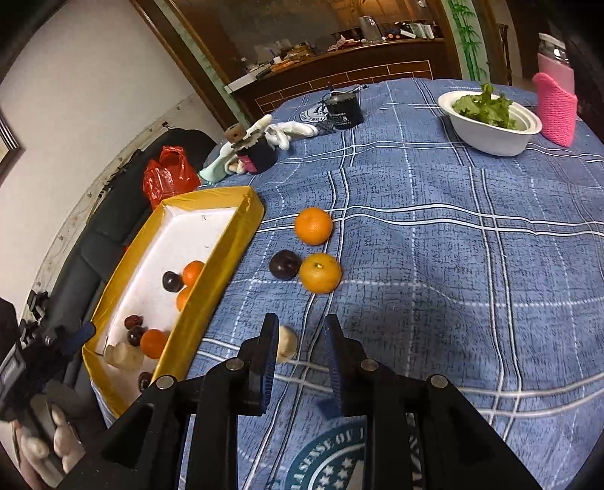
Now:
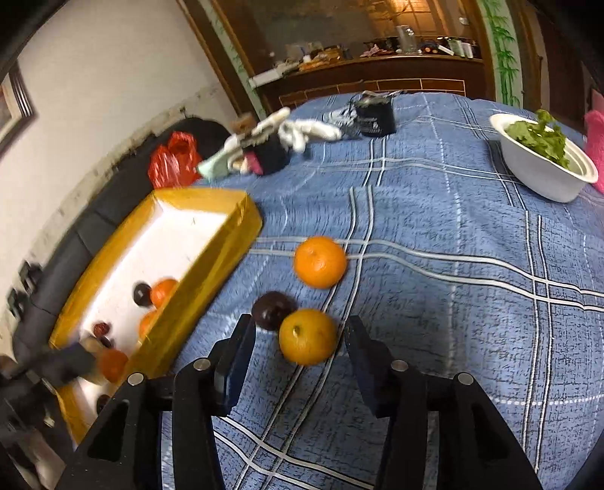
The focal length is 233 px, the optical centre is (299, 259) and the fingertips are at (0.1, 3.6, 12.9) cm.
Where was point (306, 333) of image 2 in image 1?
[320, 265]
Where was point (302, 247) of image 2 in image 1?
[299, 215]
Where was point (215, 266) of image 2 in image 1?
[233, 245]
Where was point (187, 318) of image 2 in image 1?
[216, 287]
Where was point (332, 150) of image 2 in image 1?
[311, 144]
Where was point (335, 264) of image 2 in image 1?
[325, 225]
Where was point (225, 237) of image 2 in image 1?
[238, 222]
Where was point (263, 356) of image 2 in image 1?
[283, 299]
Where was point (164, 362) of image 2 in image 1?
[199, 327]
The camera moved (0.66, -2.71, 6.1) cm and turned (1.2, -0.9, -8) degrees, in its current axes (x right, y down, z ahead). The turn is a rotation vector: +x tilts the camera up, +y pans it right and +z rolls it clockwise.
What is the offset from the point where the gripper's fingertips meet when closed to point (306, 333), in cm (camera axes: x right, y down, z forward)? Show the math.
In image 1: (320, 265)
Lens distortion: small
Corrected for the turn = (320, 265) rotated by (-1.2, 0.9, 8) degrees = (322, 273)
Parallax in y = 273 - 333 = -60 px
Pixels from centre = 273 - 259 = 14 px
Depth = (focal length * move down - pixels from centre * move ahead) / parallax = (233 * (-2.71) - 14 * 6.1) / (-60) = (-631.43 - 85.4) / (-60) = -716.83 / (-60) = 11.9 cm
Right of the camera = (x - centre x) * depth / focal length = (306 - 299) * 11.9 / 233 = 0.4 cm
Down from the camera = (y - centre y) * depth / focal length = (333 - 259) * 11.9 / 233 = 3.8 cm
From the fingertips = (right, down, depth) - fingertips = (0.4, 3.8, 11.9) - (0.1, 3.6, 12.9) = (0.3, 0.2, -1.0) cm
Would the fingertips close on that exact spot? yes
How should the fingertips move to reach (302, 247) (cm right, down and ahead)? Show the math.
In image 1: (299, 215)
Lens distortion: small
Corrected for the turn = (299, 215) rotated by (-1.2, 0.9, 8) degrees = (308, 221)
Parallax in y = 221 - 247 = -26 px
Pixels from centre = 221 - 259 = -38 px
Depth = (focal length * move down - pixels from centre * move ahead) / parallax = (233 * (-2.71) - (-38) * 6.1) / (-26) = (-631.43 - (-231.8)) / (-26) = -399.63 / (-26) = 15.4 cm
Right of the camera = (x - centre x) * depth / focal length = (302 - 299) * 15.4 / 233 = 0.2 cm
Down from the camera = (y - centre y) * depth / focal length = (247 - 259) * 15.4 / 233 = -0.8 cm
From the fingertips = (right, down, depth) - fingertips = (0.2, -0.8, 15.4) - (0.1, 3.6, 12.9) = (0.1, -4.4, 2.5) cm
Would the fingertips close on that exact spot? no
